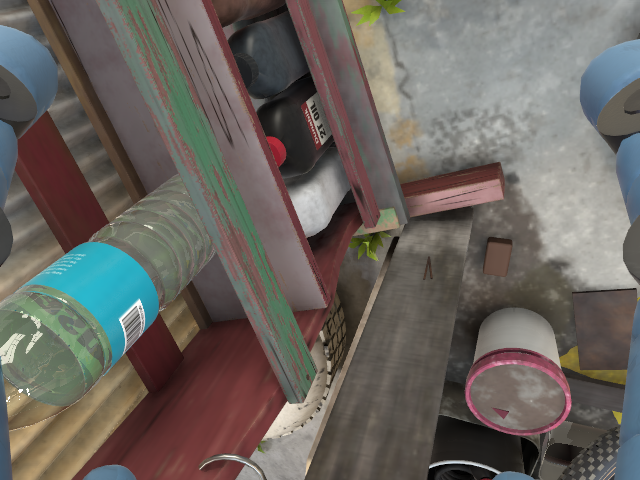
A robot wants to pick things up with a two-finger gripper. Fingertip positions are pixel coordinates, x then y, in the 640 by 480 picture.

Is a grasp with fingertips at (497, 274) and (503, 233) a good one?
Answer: Yes

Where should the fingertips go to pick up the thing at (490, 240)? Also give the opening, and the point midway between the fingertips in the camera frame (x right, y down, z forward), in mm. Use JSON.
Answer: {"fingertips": [[479, 252], [515, 257]], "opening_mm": 62, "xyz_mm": [315, 26, 958]}

